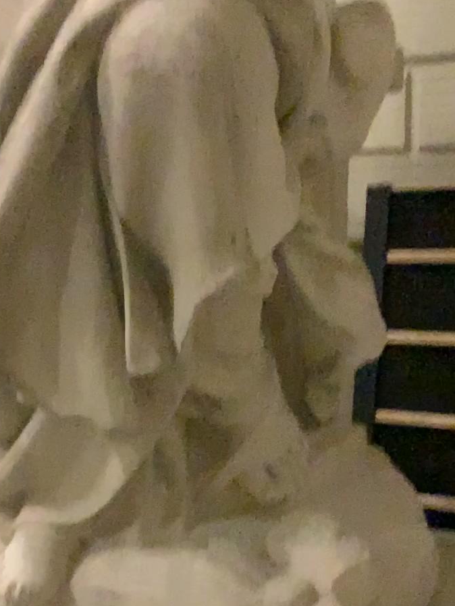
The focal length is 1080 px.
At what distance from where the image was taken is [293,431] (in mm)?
2386

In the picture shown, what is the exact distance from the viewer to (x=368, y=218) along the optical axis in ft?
11.4

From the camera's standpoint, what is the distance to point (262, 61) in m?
1.92

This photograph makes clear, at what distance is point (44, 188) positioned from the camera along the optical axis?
1822mm

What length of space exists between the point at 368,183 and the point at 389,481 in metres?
1.17

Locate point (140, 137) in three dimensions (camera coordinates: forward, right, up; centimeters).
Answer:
(175, -14, 27)

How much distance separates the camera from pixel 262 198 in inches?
74.1

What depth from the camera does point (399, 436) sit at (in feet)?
10.9

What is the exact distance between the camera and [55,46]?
71.7 inches

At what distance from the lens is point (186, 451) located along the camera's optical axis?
2.39m

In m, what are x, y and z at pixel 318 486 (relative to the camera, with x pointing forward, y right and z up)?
(2.27, 0.19, -0.39)

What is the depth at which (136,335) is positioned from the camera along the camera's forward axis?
1843mm

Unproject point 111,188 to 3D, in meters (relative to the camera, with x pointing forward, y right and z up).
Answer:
(1.81, -0.20, 0.19)
